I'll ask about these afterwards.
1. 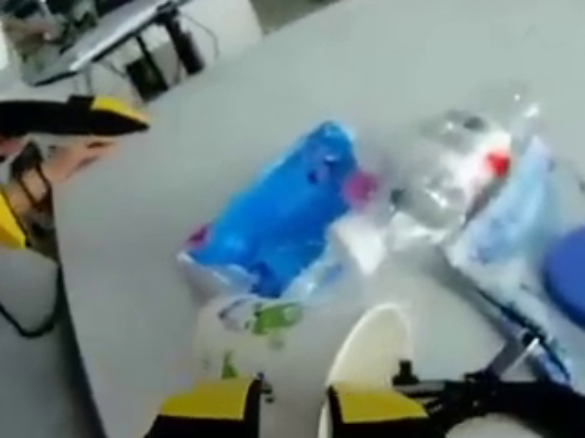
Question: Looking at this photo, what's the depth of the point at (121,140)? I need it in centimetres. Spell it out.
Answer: Fifty-two centimetres

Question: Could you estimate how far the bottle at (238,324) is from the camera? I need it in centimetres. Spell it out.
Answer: Fifteen centimetres

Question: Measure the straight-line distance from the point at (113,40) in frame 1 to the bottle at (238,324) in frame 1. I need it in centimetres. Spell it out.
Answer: Fifty-eight centimetres

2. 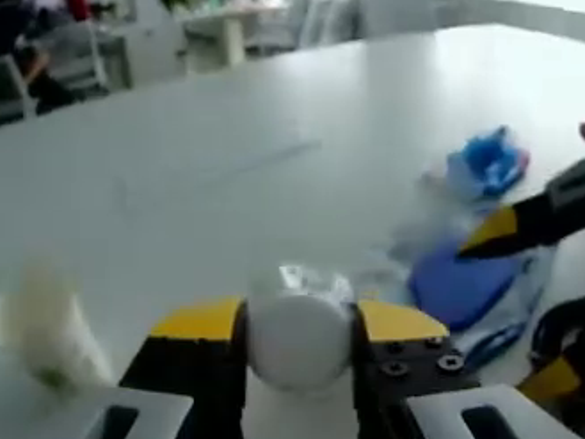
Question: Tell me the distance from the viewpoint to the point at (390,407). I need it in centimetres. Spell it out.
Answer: Seven centimetres

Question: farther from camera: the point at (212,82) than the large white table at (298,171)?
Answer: Yep

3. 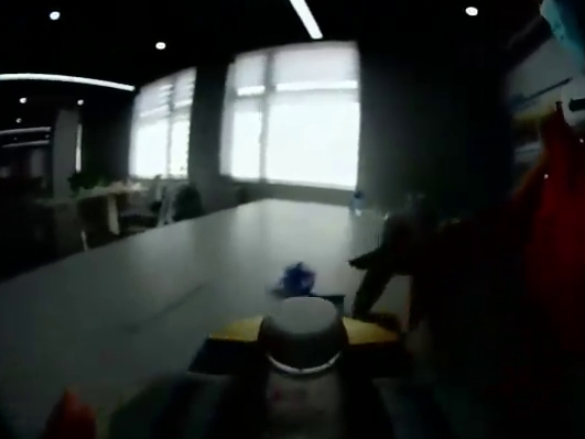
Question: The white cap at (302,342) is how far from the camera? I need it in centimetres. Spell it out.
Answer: Nine centimetres

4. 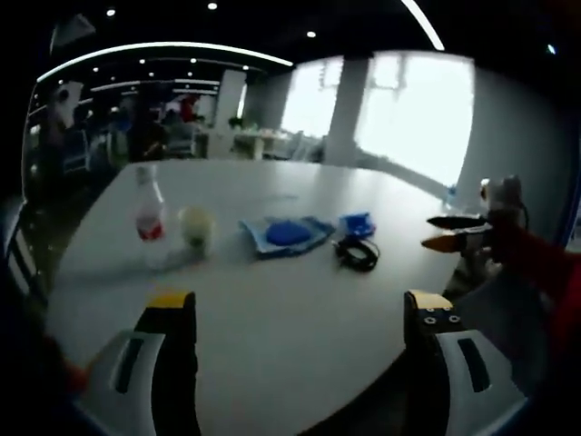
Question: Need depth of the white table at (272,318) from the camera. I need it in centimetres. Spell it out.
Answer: Twenty-four centimetres

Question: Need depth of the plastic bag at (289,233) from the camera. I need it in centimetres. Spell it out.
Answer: Forty-four centimetres

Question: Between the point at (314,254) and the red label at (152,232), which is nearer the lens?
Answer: The red label at (152,232)

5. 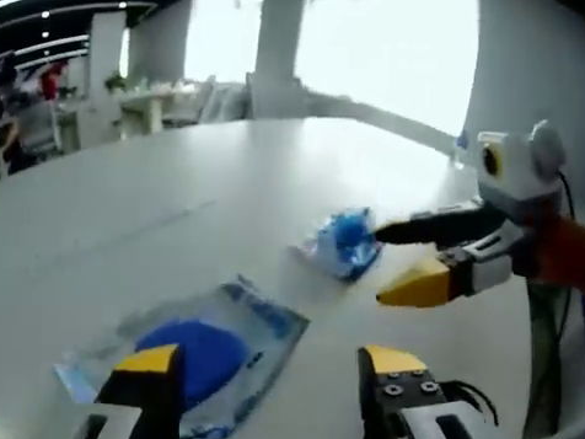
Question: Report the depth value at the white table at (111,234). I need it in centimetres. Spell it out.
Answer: Thirty-two centimetres

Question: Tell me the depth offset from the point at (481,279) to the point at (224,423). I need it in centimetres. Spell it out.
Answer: Two centimetres

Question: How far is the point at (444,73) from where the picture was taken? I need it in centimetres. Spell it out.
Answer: One hundred sixty centimetres

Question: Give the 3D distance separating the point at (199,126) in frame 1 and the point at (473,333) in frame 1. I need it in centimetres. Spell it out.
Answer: Thirty-nine centimetres

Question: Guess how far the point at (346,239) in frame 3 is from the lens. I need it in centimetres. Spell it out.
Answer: One hundred ten centimetres

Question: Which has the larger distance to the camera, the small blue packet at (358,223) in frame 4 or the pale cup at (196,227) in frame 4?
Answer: The small blue packet

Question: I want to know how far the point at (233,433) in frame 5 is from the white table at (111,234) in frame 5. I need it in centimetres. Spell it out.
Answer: Thirty-two centimetres

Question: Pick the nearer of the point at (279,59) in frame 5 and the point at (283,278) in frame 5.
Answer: The point at (283,278) in frame 5

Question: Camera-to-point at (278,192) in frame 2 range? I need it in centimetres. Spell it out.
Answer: Forty-four centimetres

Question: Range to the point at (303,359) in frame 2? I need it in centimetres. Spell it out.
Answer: Ten centimetres

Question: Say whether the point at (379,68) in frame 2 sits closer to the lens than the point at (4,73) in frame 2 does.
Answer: Yep

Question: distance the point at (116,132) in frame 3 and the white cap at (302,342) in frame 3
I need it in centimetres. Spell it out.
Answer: Five hundred thirty-six centimetres

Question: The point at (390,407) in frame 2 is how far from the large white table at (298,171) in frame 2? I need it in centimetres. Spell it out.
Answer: Forty-three centimetres

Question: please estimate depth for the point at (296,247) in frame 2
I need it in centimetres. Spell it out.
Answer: Thirty-six centimetres

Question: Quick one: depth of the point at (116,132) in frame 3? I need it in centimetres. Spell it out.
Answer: Three hundred fifty-six centimetres

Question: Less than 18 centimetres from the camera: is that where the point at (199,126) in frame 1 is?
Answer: Nope

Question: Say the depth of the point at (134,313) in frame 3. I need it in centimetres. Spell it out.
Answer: Forty-two centimetres

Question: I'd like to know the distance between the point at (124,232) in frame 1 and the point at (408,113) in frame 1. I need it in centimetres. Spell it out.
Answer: Twenty-eight centimetres

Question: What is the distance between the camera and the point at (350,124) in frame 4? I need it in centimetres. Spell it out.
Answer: Two hundred eighty-five centimetres

